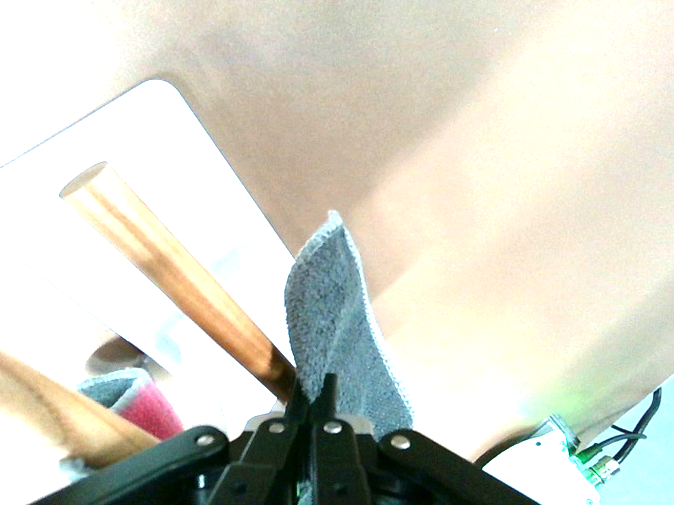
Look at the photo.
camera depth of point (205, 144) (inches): 8
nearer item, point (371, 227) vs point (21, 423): point (21, 423)
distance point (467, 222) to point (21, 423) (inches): 11
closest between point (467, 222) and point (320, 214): point (320, 214)
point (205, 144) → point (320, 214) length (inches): 3
